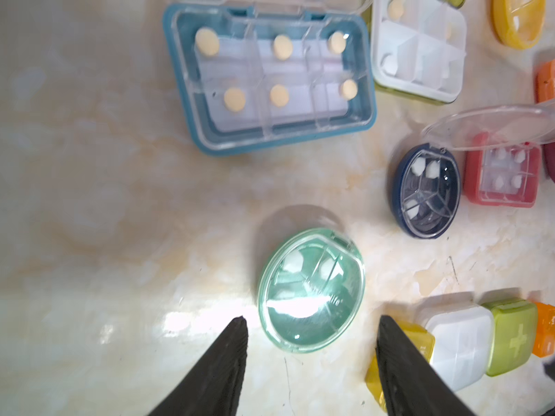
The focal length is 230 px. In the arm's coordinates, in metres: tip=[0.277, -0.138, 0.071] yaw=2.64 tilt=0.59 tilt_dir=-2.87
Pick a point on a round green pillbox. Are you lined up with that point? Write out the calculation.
Round green pillbox: pixel (311, 290)
Going straight down, the gripper lands at: (274, 289)
Offset right in the image ~ 0.025 m
Offset up in the image ~ -0.006 m
Image right, in the arm's axes = (cos(yaw), sin(yaw)) = (cos(2.64), sin(2.64)) = (-0.877, 0.481)
Image up, in the arm's axes = (-sin(yaw), cos(yaw)) = (-0.481, -0.877)
Move = offset right * image right + offset up * image up = 0.025 * (-0.877, 0.481) + (-0.006) * (-0.481, -0.877) = (-0.019, 0.017) m
Goal = tip + move = (0.277, -0.138) + (-0.019, 0.017) = (0.258, -0.121) m
Distance to move = sqrt((-0.019)**2 + 0.017**2) = 0.025 m
Lined up (within 0.02 m)? 0.025 >= 0.02, so no
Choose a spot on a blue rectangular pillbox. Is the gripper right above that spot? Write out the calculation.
Blue rectangular pillbox: pixel (270, 75)
Going straight down, the gripper lands at: (274, 289)
Offset right in the image ~ -0.001 m
Offset up in the image ~ 0.115 m
Image right, in the arm's axes = (cos(yaw), sin(yaw)) = (cos(2.64), sin(2.64)) = (-0.877, 0.481)
Image up, in the arm's axes = (-sin(yaw), cos(yaw)) = (-0.481, -0.877)
Move = offset right * image right + offset up * image up = -0.001 * (-0.877, 0.481) + 0.115 * (-0.481, -0.877) = (-0.054, -0.101) m
Goal = tip + move = (0.277, -0.138) + (-0.054, -0.101) = (0.223, -0.239) m
Distance to move = sqrt((-0.054)**2 + (-0.101)**2) = 0.115 m
Lined up (within 0.02 m)? 0.115 >= 0.02, so no
